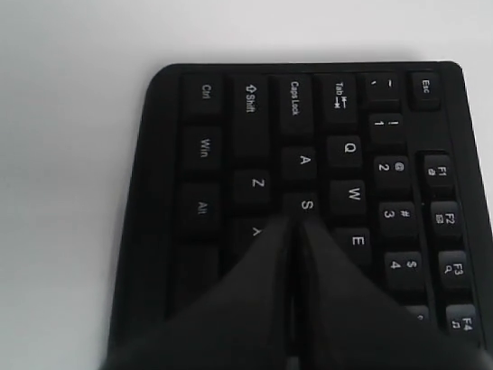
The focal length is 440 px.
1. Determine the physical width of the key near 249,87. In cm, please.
1.4 cm
